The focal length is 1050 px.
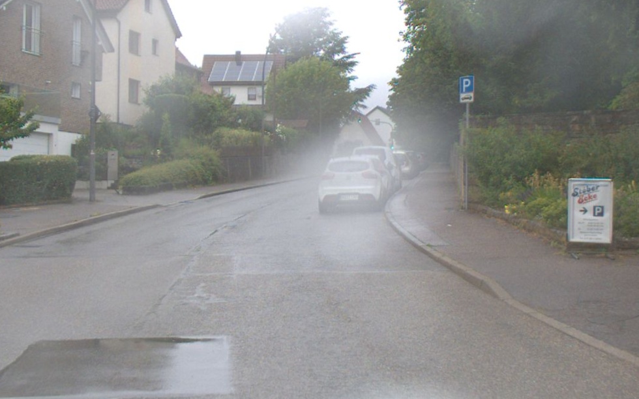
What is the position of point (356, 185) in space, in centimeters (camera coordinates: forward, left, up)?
(2849, -99, 36)

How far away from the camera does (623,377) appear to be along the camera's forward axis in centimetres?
740

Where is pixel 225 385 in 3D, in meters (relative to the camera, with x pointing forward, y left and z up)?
(7.56, 0.67, -1.26)

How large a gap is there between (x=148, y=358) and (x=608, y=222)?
29.3ft

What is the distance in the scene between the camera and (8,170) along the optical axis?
105ft

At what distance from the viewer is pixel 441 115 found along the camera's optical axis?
47.1 meters

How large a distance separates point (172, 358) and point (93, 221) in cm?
1809

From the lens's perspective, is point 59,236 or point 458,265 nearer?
point 458,265

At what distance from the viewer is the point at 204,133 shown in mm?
54371

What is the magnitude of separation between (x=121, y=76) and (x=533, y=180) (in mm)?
44506

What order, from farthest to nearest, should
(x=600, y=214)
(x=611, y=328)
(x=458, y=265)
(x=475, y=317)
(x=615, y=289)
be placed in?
(x=600, y=214), (x=458, y=265), (x=615, y=289), (x=475, y=317), (x=611, y=328)

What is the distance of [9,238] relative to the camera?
19732 mm

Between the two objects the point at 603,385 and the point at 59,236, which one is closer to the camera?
the point at 603,385

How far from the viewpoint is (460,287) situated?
41.0ft

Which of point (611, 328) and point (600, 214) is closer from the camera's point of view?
point (611, 328)

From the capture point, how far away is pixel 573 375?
7.50 m

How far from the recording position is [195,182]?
48.5 m

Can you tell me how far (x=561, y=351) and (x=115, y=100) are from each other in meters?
55.0

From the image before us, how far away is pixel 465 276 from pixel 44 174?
23.1 meters

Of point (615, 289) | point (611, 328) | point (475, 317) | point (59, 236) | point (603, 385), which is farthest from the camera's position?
point (59, 236)

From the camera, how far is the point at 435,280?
13.2 meters

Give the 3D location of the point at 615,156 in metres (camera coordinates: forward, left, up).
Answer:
(22.39, -6.31, 0.89)

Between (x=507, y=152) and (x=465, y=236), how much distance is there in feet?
18.9
